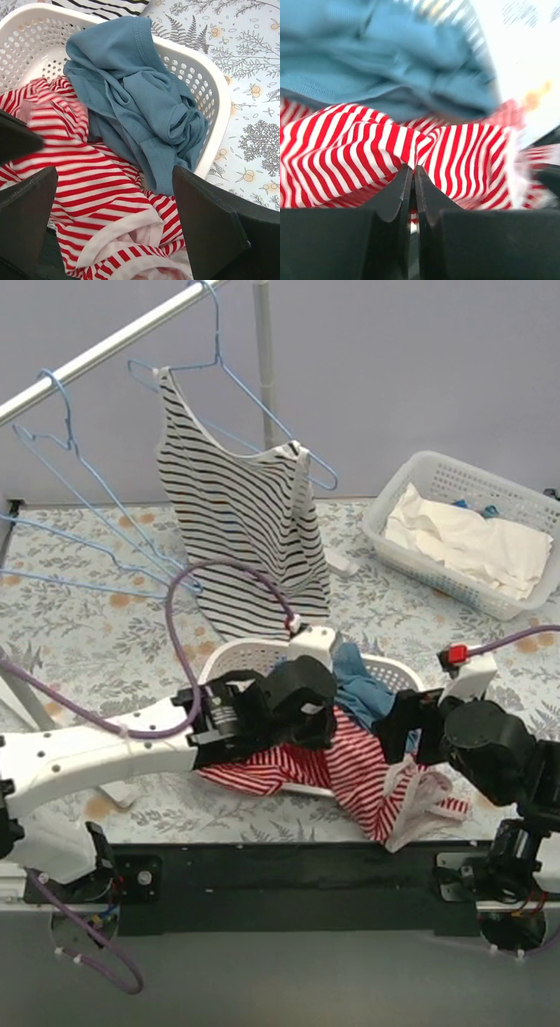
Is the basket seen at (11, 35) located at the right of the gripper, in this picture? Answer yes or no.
no
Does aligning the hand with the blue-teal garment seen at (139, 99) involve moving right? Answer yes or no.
yes
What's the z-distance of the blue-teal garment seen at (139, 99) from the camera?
approx. 259mm
